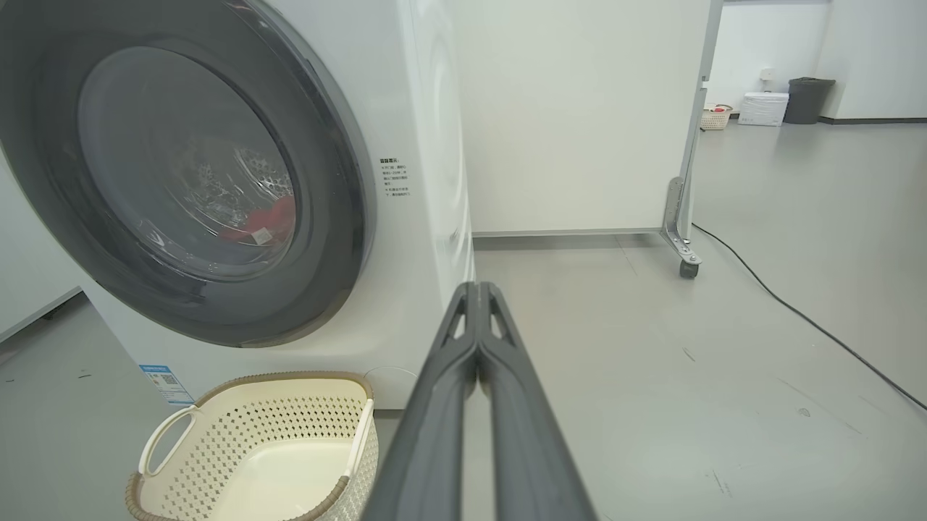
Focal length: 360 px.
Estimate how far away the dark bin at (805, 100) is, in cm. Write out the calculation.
Actual size: about 22.1 cm
Opposite edges: (788, 98), (824, 103)
Apparent size = sqrt((824 - 788)^2 + (103 - 98)^2) = 36 px
Depth = focal length * actual size / apparent size = 360 * 22.1 / 36 = 221.0 cm
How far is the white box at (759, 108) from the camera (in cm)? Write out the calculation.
Actual size: about 28.3 cm
Opposite edges: (739, 107), (785, 110)
Apparent size = sqrt((785 - 739)^2 + (110 - 107)^2) = 46 px
Depth = focal length * actual size / apparent size = 360 * 28.3 / 46 = 221.5 cm
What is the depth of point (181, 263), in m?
0.484
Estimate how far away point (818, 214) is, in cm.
115.3
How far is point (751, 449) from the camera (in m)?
0.523
